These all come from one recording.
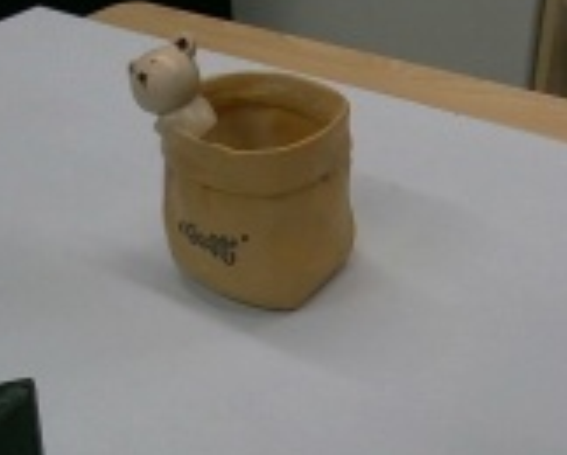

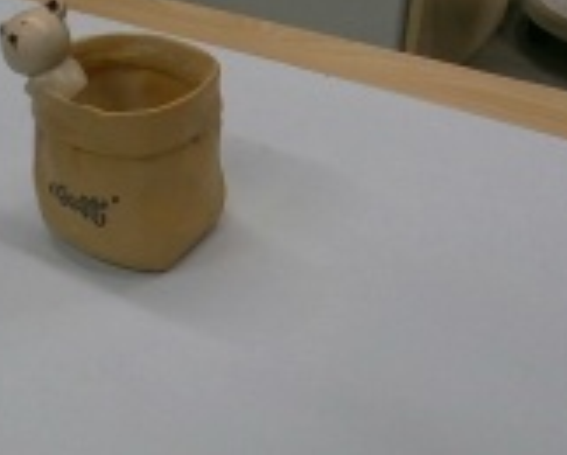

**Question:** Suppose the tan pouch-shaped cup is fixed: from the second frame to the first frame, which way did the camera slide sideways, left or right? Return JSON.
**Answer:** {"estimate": "left"}

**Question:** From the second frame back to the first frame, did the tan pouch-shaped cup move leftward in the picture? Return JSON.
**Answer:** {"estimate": "no"}

